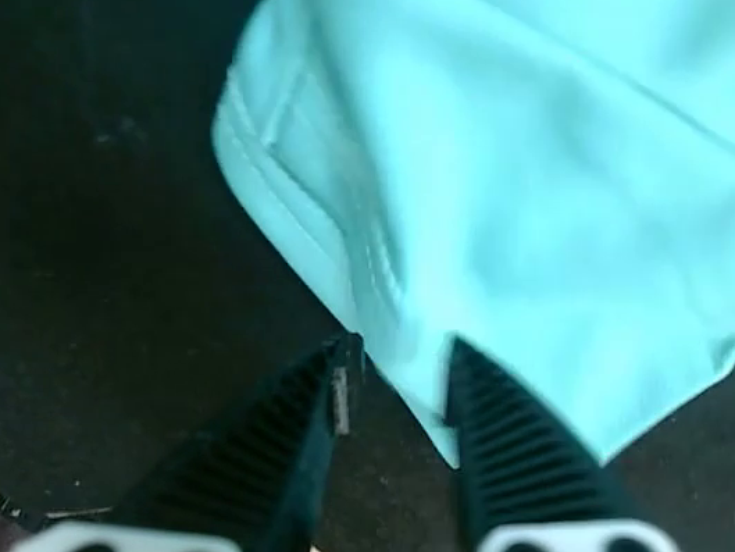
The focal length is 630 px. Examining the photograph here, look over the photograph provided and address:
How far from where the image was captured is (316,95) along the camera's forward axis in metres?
0.13

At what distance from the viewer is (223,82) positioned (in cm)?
13.4

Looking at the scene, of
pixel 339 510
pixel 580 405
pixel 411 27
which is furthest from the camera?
pixel 339 510

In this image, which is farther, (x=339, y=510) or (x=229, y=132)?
(x=339, y=510)

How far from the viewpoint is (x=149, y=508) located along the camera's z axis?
0.09 m

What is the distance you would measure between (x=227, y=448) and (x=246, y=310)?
0.221 feet

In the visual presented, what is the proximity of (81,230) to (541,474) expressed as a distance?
4.66 inches

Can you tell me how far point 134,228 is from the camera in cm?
15.2

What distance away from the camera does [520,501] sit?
86 millimetres

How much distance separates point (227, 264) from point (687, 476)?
14.0 centimetres

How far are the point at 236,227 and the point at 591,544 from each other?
103mm

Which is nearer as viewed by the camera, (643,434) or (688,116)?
(688,116)

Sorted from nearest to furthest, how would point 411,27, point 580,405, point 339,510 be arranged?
point 411,27
point 580,405
point 339,510

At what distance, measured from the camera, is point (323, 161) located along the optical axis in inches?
5.28

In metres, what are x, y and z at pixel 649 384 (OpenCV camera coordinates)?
(0.067, 0.026, 0.150)

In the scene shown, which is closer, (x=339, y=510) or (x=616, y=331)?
(x=616, y=331)

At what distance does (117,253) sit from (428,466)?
103 mm

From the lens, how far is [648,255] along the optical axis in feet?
0.45

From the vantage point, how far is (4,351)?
0.17 m

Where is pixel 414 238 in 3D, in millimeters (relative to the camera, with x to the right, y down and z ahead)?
(10, -8, 132)

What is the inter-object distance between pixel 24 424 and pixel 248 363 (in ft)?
0.23

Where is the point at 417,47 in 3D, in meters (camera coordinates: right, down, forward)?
(0.009, -0.043, 0.118)

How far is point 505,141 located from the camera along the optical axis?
5.01 inches
